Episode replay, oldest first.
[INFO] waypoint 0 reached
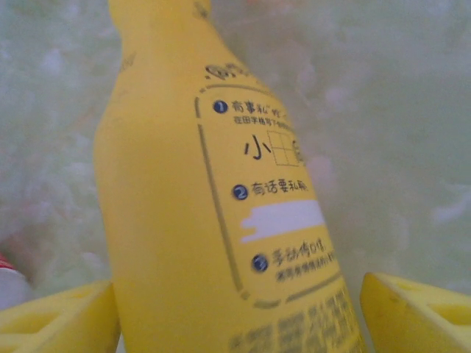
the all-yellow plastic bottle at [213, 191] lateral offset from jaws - 0.008m to the left.
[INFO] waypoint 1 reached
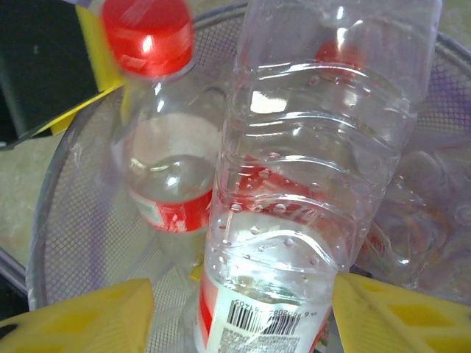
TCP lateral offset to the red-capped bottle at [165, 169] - 0.039m to the left.
